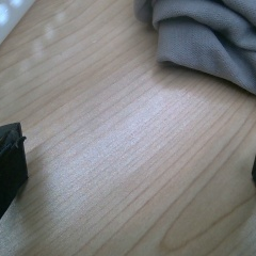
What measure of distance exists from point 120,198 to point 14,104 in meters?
0.066

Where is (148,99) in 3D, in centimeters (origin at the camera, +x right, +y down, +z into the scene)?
(1.0, -1.3, 11.2)

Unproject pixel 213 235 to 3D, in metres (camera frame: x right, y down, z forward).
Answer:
(0.032, 0.041, 0.089)

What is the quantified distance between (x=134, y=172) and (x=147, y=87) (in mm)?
42

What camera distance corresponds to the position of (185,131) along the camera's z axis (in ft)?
0.347

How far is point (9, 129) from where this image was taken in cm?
7.3

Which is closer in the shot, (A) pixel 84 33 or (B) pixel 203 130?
(B) pixel 203 130

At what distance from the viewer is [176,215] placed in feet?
0.299

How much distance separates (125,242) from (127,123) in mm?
49

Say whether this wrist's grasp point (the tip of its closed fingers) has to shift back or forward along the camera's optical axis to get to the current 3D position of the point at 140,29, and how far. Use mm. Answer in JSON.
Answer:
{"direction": "forward", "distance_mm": 18}

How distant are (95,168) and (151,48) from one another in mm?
71

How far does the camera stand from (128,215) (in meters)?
0.090

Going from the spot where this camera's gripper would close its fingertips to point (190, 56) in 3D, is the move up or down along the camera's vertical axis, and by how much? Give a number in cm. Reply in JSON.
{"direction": "up", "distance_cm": 3.5}

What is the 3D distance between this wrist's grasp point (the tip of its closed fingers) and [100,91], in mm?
26

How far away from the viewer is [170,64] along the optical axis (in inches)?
4.75

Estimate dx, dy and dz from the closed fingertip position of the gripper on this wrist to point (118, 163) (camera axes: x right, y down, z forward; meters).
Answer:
(-0.008, 0.013, -0.014)

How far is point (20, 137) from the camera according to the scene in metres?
0.079

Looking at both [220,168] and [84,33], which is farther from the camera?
[84,33]

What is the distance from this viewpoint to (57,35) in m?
0.126

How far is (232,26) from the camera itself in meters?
0.101

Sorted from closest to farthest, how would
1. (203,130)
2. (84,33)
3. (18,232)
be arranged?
1. (18,232)
2. (203,130)
3. (84,33)

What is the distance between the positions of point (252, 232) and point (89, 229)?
6.2cm

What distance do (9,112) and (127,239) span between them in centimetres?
7.7

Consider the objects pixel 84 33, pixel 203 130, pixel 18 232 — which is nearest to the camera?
pixel 18 232

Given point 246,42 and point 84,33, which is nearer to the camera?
point 246,42

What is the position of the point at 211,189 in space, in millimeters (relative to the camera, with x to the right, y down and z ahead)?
(34, 25, 96)

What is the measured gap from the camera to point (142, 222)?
0.294 ft
